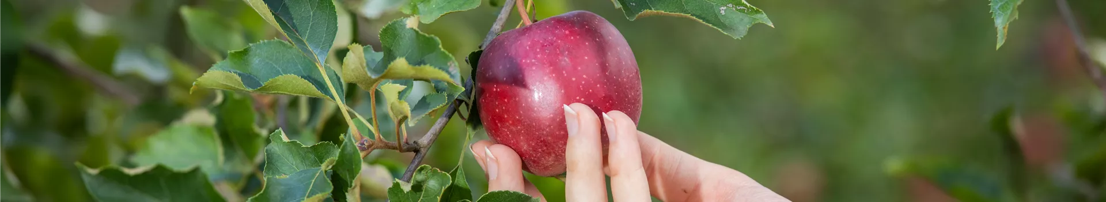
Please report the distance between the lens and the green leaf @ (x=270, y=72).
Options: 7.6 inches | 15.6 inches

15.6 inches

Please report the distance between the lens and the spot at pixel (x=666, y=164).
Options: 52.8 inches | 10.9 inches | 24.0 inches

24.0 inches

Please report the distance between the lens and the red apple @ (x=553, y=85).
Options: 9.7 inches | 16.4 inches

16.4 inches

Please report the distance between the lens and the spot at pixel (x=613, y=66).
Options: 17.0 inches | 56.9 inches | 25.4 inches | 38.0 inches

17.0 inches

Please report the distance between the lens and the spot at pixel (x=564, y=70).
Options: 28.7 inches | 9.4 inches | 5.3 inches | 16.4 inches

16.4 inches

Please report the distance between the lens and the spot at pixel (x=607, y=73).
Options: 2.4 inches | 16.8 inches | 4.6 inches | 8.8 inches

16.8 inches

